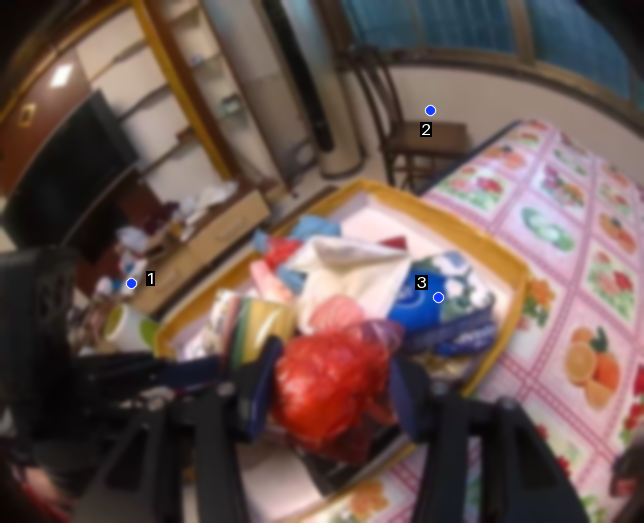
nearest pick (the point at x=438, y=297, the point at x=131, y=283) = the point at x=438, y=297
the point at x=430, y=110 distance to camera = 118.6 cm
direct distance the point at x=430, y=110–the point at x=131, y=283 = 217.2 cm
